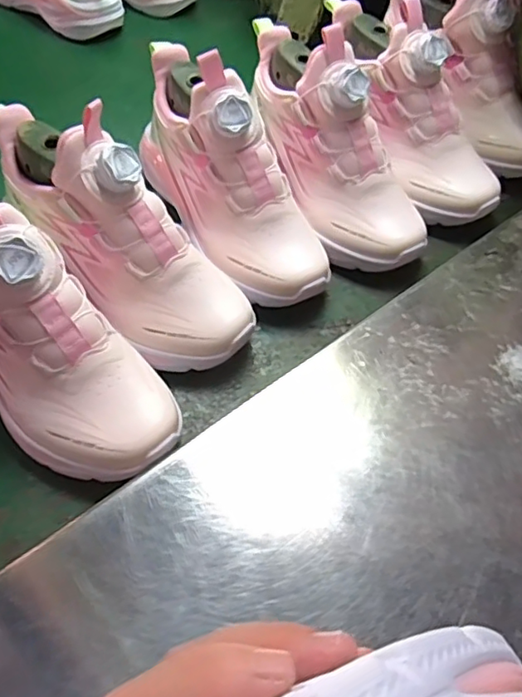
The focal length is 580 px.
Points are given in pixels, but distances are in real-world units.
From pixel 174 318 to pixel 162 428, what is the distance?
0.082 metres

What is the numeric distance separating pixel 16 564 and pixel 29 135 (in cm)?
27.0

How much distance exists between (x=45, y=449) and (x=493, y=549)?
0.271 m

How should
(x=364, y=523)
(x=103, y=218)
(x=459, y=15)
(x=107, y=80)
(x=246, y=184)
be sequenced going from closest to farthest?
1. (x=364, y=523)
2. (x=103, y=218)
3. (x=246, y=184)
4. (x=459, y=15)
5. (x=107, y=80)

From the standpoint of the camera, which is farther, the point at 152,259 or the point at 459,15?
the point at 459,15

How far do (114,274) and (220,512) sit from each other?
0.177m

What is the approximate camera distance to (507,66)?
540 millimetres

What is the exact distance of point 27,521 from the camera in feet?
1.137

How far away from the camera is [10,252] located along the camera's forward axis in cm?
31.0

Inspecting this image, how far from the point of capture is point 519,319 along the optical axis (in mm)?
440

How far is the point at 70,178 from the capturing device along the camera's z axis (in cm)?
36.4

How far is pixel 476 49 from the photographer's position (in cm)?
52.7

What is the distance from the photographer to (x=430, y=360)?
0.408 meters

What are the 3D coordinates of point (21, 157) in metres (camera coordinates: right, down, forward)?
(-0.169, -0.135, 0.403)

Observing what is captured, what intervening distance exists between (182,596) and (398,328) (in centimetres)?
23.4

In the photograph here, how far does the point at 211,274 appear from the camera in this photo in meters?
0.412

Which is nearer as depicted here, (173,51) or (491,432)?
(491,432)

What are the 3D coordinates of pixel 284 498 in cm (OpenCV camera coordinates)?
(1.3, 8.8, 34.0)

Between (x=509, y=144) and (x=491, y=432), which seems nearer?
(x=491, y=432)

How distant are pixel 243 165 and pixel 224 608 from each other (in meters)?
0.299

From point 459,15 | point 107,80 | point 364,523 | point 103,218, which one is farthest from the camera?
point 107,80

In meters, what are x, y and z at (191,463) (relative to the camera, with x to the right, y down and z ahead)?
(-0.042, 0.069, 0.345)

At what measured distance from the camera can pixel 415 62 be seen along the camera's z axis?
1.581ft
